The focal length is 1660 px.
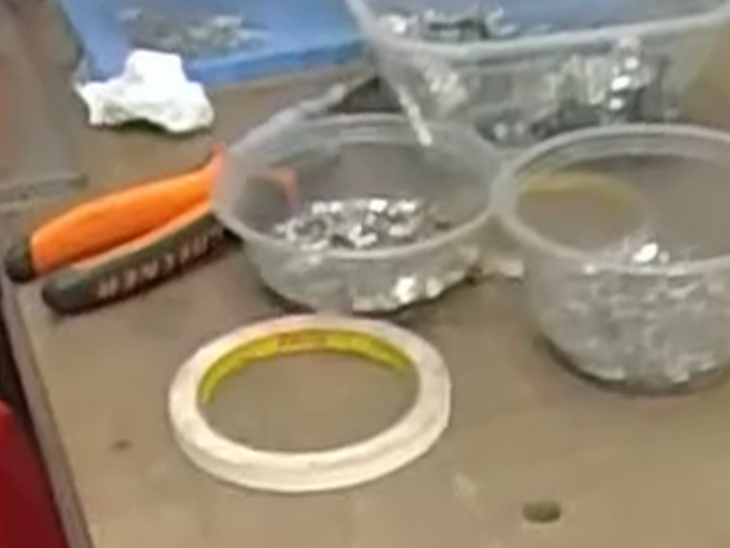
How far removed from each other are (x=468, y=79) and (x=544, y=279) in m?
0.116

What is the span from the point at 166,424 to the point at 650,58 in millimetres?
270

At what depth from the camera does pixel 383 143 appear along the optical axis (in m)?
0.701

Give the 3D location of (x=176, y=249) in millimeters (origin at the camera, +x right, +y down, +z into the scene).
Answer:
(-75, -10, 667)

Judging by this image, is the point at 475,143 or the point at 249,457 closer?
the point at 249,457

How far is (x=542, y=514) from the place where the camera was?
0.536 meters

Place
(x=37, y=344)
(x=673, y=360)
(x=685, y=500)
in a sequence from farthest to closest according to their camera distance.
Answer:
(x=37, y=344), (x=673, y=360), (x=685, y=500)

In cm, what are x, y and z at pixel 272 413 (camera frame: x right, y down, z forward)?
(-3.2, 4.9, 58.6)

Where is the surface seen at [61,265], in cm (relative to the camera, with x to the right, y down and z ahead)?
(-12.1, -0.3, 67.5)

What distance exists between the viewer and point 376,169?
699mm

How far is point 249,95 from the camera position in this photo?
82.2 cm

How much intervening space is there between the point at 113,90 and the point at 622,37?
0.815 ft

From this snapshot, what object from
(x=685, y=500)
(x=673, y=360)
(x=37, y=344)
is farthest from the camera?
(x=37, y=344)

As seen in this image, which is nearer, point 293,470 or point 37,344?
point 293,470

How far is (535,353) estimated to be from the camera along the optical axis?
0.610 metres

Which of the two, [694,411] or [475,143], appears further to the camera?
[475,143]

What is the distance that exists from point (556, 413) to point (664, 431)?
0.125 ft

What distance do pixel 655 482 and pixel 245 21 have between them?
1.325 feet

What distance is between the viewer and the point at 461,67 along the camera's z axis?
717 millimetres

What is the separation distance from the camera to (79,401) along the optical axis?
60.8 cm

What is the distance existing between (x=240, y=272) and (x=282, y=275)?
0.068 feet

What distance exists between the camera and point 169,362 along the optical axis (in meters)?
0.621

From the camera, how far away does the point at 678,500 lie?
0.537m
